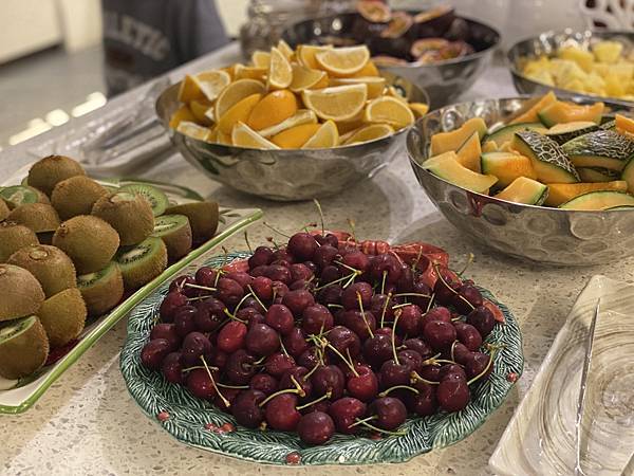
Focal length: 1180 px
the stainless steel bowl near (287, 163) rearward offset from the pile of cherry near (324, 337):
26.8 cm
the green ceramic plate depth (from camera):
84.2 cm
3D distance between the cantaloupe slice near (579, 189) and the pile of cherry near (324, 337):
30.8 cm
deeper of the cantaloupe slice near (579, 189) and pixel (226, 105):
pixel (226, 105)
distance between the green ceramic plate near (288, 443) and the kiwi half near (47, 267):
24.4 cm
foreground pick, the kiwi half near (47, 267) vs pixel (248, 177):
the kiwi half near (47, 267)
